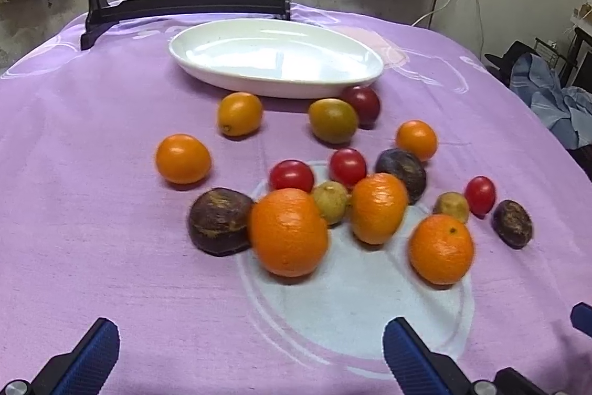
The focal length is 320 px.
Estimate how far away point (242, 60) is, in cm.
36.2
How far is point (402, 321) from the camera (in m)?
0.102
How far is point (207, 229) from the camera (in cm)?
17.3
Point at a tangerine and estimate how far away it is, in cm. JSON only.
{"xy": [288, 230], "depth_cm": 15.2}
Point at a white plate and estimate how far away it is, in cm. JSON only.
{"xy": [271, 58], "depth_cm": 37.2}
